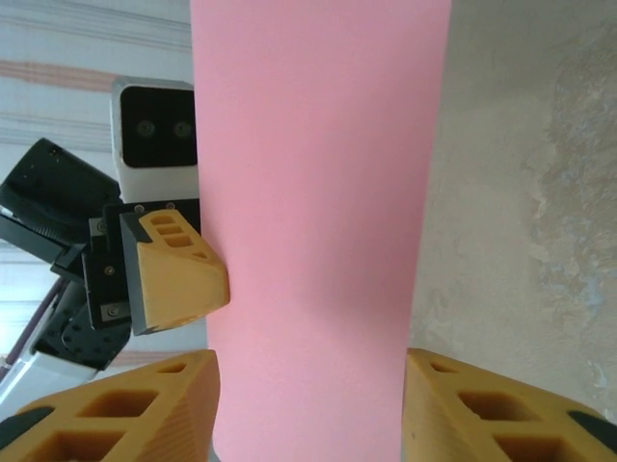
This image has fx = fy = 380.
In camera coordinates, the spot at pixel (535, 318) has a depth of 25.2 centimeters.
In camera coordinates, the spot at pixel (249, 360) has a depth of 13.6 centimeters.
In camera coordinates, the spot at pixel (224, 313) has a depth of 14.5 centimeters.
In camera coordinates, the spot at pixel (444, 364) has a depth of 8.1 centimeters.
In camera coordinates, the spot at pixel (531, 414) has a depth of 6.3 centimeters.
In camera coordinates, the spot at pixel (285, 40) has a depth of 9.3 centimeters.
